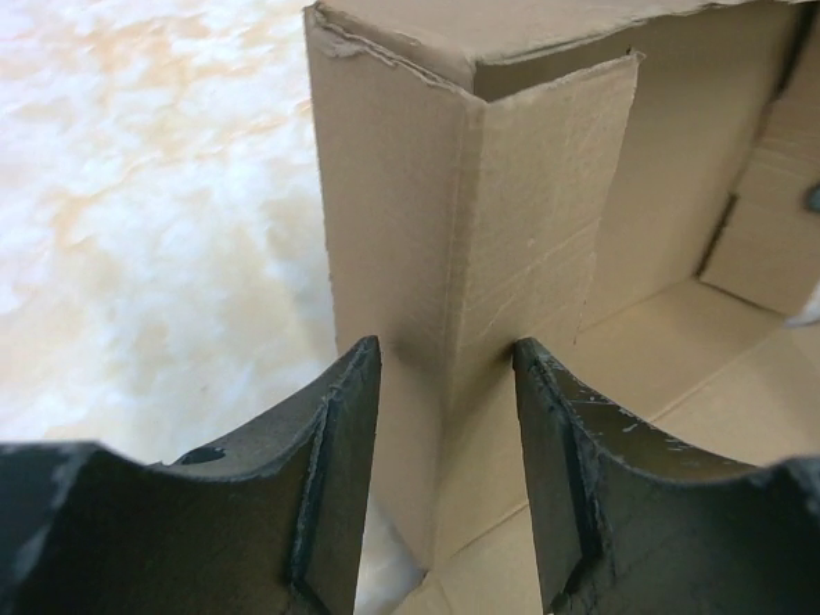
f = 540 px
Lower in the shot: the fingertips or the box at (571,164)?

the fingertips

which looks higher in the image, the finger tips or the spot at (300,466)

the finger tips

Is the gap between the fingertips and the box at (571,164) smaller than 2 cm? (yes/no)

no

